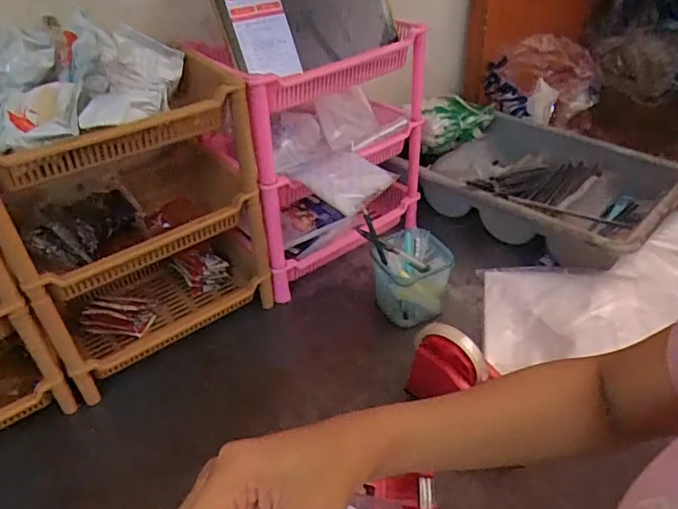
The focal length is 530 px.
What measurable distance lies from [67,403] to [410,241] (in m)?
0.493

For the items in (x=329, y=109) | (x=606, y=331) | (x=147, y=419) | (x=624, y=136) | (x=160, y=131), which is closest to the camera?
(x=160, y=131)

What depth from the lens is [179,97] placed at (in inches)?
26.31

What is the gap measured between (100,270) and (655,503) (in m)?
0.546

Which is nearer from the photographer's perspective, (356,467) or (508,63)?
(356,467)

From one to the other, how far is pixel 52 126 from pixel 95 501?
39.8cm

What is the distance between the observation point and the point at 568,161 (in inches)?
40.03

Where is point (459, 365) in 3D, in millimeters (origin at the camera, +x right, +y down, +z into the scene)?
(137, 127, 605)

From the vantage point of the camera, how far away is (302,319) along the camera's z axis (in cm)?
78.4

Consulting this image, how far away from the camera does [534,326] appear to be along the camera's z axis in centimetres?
73.1

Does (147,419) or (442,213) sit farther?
(442,213)

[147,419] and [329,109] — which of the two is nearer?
[147,419]

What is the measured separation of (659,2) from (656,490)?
1.289 meters

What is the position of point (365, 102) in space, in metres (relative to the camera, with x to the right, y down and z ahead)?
(0.044, -0.256, 0.891)

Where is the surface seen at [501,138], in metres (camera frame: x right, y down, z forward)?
(0.321, -0.228, 1.047)

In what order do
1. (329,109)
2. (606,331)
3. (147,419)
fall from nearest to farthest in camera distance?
(147,419), (606,331), (329,109)

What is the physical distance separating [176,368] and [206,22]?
0.448m

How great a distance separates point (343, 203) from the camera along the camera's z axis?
68.4 cm

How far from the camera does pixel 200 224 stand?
65.1 centimetres

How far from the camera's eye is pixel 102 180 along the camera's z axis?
0.689m

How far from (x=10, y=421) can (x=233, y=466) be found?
0.543 meters

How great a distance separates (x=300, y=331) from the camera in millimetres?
763

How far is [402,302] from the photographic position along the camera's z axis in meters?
0.747
